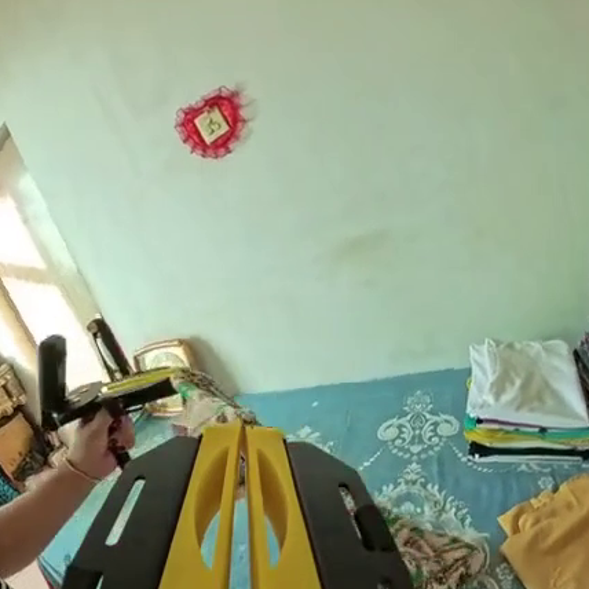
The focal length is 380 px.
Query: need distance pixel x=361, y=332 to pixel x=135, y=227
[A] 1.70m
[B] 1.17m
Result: B
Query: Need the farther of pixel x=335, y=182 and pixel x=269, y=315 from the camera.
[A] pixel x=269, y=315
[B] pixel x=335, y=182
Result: A
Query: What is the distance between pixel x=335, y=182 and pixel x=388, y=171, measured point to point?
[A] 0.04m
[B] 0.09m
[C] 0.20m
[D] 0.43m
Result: C
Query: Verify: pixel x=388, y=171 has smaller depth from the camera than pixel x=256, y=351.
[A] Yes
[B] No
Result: A
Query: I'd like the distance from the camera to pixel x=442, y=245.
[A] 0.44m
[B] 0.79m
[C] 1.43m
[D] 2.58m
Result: C
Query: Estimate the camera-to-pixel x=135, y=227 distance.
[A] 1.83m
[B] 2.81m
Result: A
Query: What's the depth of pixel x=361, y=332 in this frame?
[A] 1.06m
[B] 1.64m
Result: B
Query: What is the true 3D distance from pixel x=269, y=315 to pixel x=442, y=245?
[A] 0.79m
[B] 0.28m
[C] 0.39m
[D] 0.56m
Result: A
